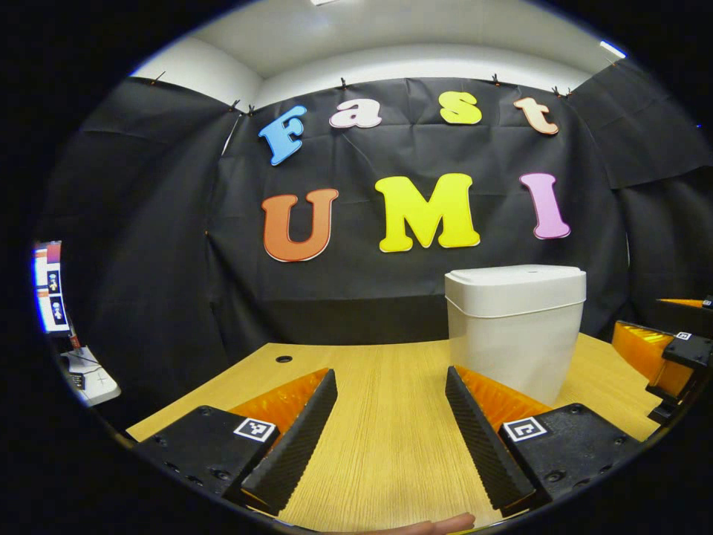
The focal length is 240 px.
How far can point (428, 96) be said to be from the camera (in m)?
0.727

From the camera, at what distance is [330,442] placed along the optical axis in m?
0.268

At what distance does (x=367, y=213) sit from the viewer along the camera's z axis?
2.493 feet

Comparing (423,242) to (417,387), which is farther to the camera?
(423,242)

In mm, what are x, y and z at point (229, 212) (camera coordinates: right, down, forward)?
(-480, -231, 778)

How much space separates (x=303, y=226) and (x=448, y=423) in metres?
0.745

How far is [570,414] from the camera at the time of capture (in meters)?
0.046

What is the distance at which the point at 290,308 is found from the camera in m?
0.769

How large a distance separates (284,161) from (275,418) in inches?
37.01

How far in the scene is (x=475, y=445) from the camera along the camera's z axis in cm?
6.5

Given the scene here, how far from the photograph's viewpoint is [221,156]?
788mm

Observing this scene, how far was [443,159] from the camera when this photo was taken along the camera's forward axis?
728mm

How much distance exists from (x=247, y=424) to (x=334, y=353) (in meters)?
0.638

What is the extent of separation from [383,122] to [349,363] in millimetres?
945

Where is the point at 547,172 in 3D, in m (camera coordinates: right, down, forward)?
(0.673, -0.410, 0.591)

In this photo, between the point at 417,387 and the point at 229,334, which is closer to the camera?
the point at 417,387

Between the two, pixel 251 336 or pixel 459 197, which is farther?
pixel 251 336
